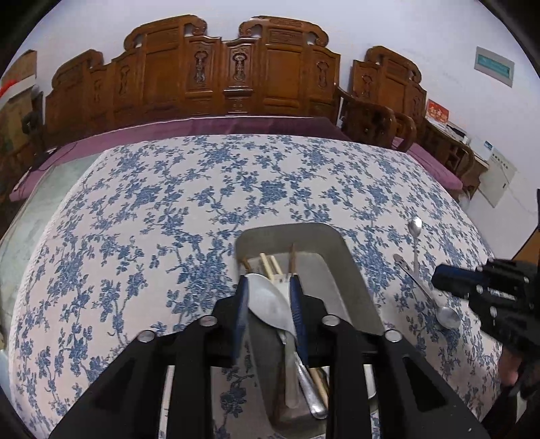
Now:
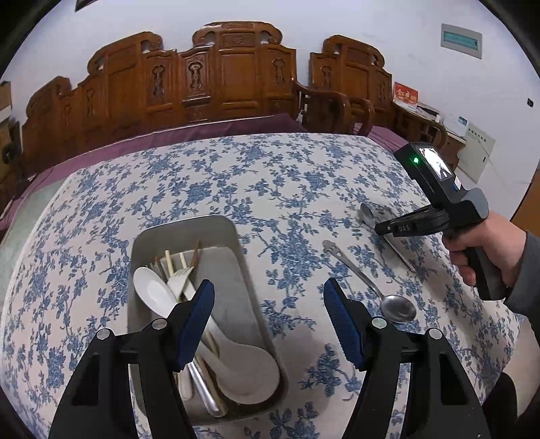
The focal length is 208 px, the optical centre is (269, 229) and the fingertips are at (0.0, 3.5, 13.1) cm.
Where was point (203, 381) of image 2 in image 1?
[309, 383]
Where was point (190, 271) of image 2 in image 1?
[290, 278]
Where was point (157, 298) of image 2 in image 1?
[269, 307]
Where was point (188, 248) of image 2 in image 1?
[278, 251]
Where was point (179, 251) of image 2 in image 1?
[269, 253]
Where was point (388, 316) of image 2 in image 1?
[442, 324]
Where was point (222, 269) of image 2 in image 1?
[316, 275]
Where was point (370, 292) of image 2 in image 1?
[428, 302]
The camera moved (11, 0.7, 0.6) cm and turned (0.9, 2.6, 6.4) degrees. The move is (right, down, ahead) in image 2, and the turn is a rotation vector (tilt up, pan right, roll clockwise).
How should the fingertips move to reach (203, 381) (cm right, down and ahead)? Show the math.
In image 1: (309, 383)
Lens distortion: too large to triangulate
Depth ≈ 14.2 cm
Right of the camera ≈ -5.9 cm
Down from the camera ≈ 13.5 cm
From the fingertips = (right, down, depth) − fingertips = (-5.9, 13.5, 14.2) − (0.0, 3.5, 13.1) = (-5.9, 10.0, 1.1) cm
Between the fingers? no
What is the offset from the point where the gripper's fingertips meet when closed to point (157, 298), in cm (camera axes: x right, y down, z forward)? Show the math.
In image 1: (269, 307)
Lens distortion: too large to triangulate
Depth ≈ 17.5 cm
Right of the camera ≈ -11.0 cm
Down from the camera ≈ 6.7 cm
From the fingertips = (right, down, depth) − fingertips = (-11.0, 6.7, 17.5) − (0.0, 3.5, 13.1) = (-11.0, 3.2, 4.4) cm
Between the fingers? no
